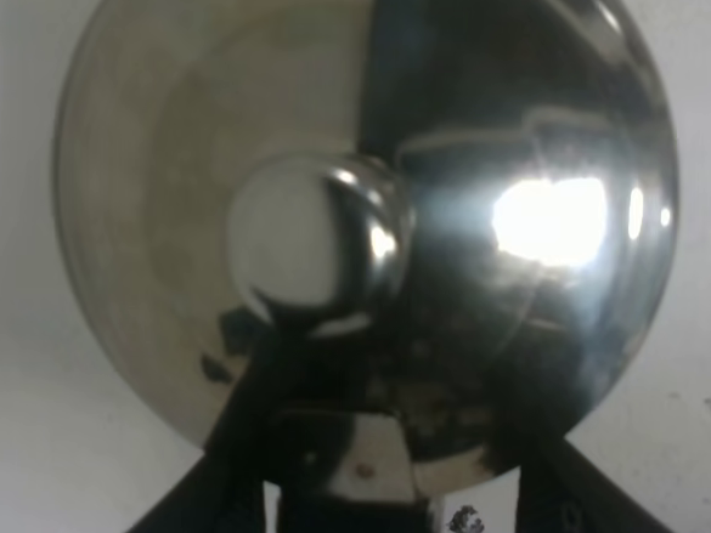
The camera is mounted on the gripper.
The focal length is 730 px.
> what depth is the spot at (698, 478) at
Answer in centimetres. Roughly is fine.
18 cm.
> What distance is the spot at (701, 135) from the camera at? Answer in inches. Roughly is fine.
6 in.
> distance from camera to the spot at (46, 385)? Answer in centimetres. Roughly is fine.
22 cm.
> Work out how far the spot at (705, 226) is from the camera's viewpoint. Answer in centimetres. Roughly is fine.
16 cm.
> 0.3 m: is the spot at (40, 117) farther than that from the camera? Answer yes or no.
No.
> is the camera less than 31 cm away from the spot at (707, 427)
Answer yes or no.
Yes.
